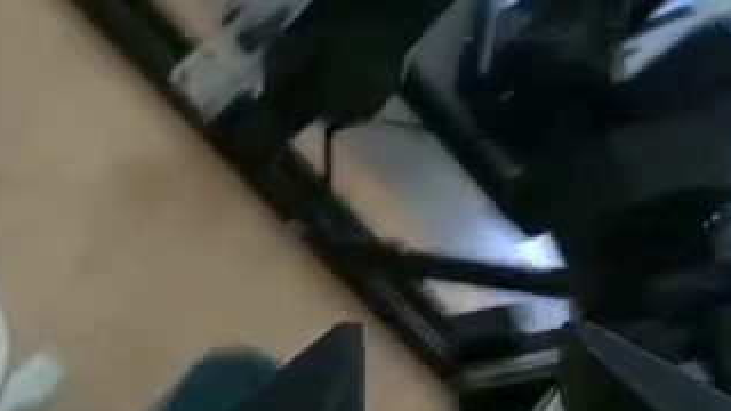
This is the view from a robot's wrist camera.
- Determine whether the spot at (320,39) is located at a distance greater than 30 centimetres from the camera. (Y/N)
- Y
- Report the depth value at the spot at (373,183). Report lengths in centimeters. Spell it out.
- eighty-one centimetres
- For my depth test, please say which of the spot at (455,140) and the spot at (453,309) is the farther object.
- the spot at (455,140)
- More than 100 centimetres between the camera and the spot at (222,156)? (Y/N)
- N
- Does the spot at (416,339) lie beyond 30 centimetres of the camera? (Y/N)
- Y
